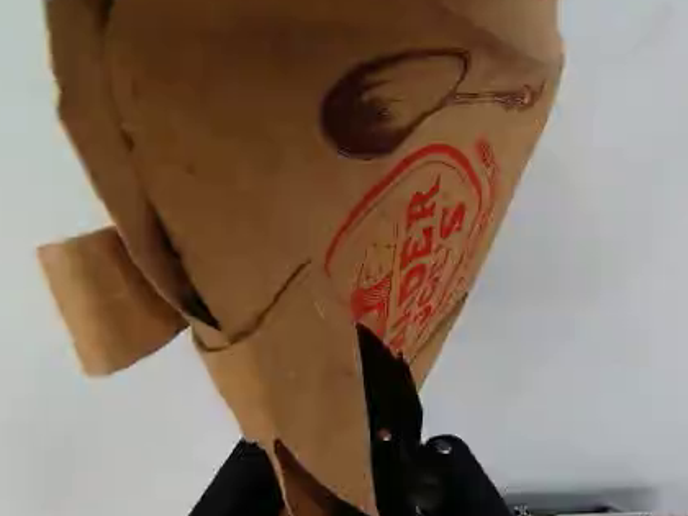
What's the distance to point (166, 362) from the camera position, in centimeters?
57.7
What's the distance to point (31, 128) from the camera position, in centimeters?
48.5
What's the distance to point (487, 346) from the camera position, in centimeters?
51.3
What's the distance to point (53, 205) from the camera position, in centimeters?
51.5
